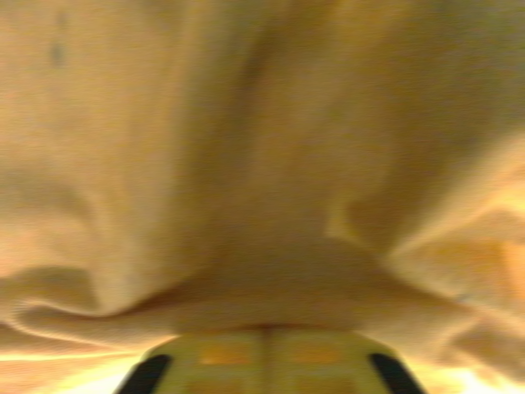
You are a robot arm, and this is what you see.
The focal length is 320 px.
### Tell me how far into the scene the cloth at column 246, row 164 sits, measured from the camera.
Around 7.0 centimeters

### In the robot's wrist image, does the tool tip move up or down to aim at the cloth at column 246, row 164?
Up

